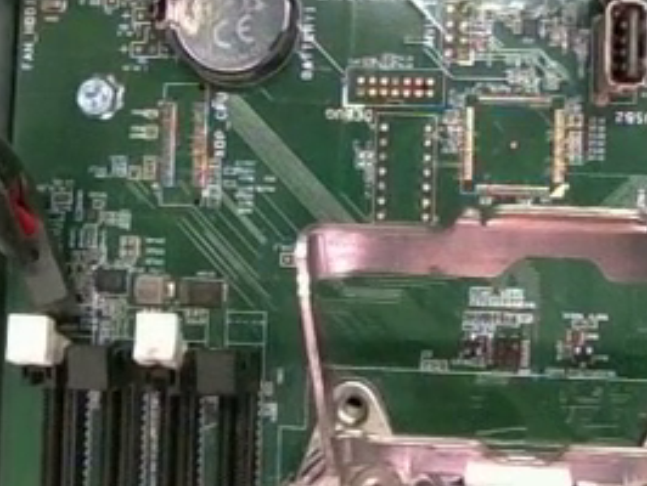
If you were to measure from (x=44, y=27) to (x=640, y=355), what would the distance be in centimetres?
11.5

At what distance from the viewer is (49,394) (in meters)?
0.166

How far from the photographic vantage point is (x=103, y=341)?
165 mm

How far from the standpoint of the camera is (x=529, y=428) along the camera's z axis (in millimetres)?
163

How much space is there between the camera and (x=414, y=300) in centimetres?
16.5

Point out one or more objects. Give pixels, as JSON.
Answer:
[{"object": "cover", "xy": [424, 251]}]

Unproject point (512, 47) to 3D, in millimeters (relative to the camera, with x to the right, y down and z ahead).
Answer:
(32, -33, 160)

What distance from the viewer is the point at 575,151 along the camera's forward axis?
0.161 meters

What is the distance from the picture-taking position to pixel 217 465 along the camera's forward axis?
165 millimetres

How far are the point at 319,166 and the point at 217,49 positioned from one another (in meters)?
0.026

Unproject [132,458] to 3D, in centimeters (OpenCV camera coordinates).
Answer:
(-3.2, 3.6, 16.5)

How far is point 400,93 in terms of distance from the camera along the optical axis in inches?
6.37

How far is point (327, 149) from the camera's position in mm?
163

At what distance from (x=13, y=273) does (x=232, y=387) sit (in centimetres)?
4.3
